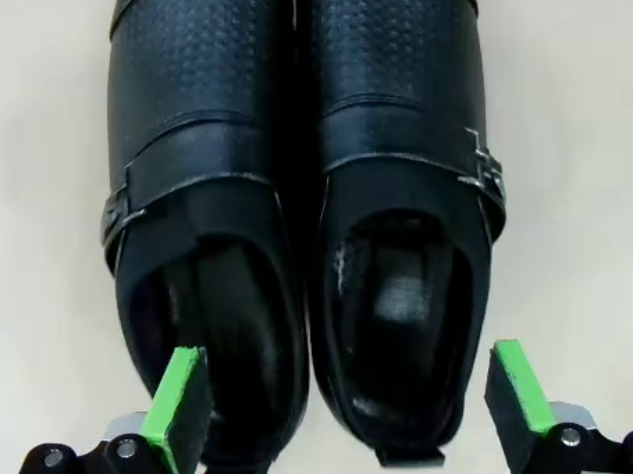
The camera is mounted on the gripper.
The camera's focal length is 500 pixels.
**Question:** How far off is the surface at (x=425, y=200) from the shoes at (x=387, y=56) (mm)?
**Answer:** around 57 mm

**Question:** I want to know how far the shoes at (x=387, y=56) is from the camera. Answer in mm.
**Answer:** around 172 mm

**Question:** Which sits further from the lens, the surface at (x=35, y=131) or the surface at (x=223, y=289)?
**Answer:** the surface at (x=35, y=131)

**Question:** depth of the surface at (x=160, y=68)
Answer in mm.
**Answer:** around 176 mm

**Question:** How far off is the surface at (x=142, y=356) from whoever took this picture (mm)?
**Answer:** around 182 mm

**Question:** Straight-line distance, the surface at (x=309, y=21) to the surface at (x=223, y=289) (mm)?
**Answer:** around 108 mm

